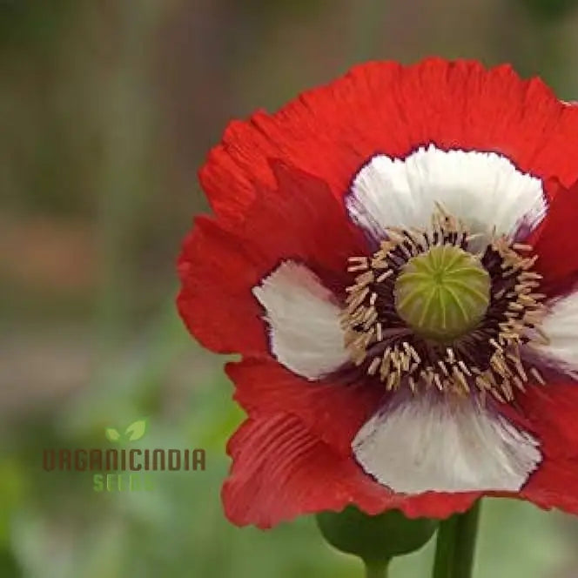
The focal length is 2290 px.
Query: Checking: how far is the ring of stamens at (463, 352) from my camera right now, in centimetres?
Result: roughly 41.5 cm
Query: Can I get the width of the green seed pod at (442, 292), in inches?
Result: roughly 0.7 in
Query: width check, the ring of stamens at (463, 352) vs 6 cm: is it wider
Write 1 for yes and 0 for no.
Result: 0
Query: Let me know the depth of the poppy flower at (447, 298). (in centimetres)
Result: roughly 41.1 cm
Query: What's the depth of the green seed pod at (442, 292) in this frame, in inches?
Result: roughly 16.2 in
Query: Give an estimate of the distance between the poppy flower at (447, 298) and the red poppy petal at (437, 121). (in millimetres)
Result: roughly 32 mm
